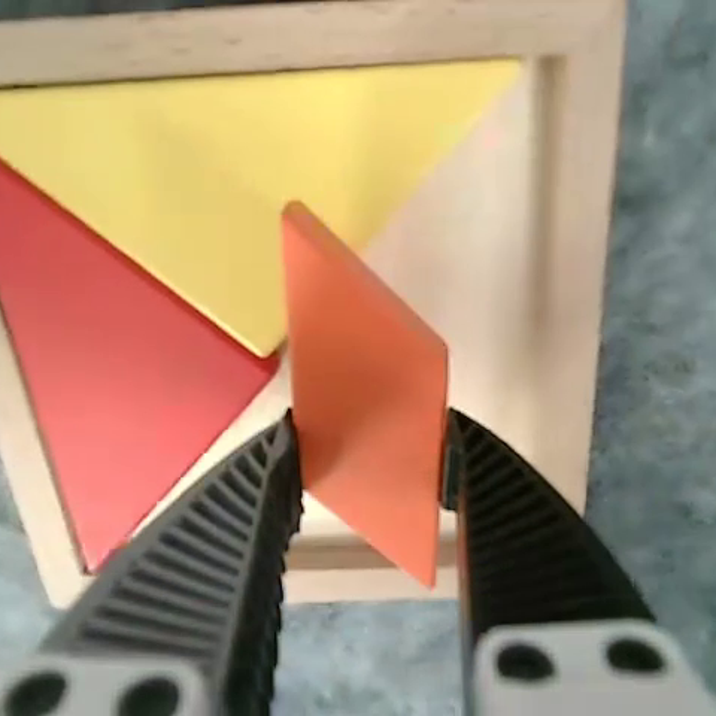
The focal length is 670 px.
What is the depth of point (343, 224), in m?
0.117
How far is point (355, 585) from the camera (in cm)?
15.7
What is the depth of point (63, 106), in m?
0.110
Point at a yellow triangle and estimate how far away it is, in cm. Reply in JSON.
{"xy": [181, 170], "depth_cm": 11.4}
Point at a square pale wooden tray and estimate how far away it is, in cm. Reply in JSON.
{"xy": [512, 212], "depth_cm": 12.3}
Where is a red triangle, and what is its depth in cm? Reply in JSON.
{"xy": [134, 381], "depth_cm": 13.1}
